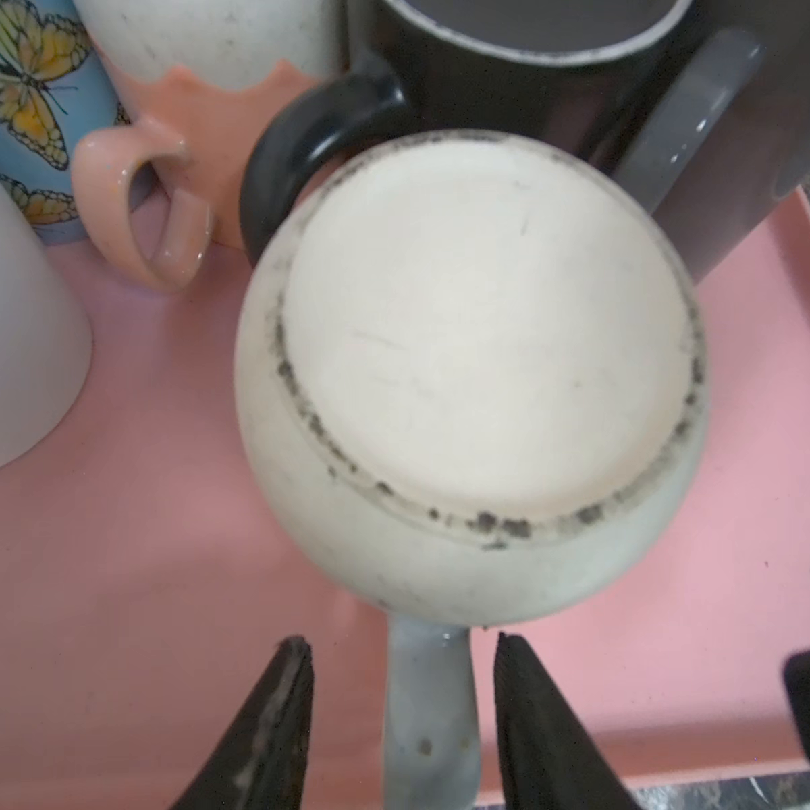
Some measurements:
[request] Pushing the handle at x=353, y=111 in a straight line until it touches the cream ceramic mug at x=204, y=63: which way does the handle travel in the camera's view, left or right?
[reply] left
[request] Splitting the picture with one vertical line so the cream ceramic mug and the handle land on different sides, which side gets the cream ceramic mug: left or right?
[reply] left
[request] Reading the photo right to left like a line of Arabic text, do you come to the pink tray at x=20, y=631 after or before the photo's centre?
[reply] after
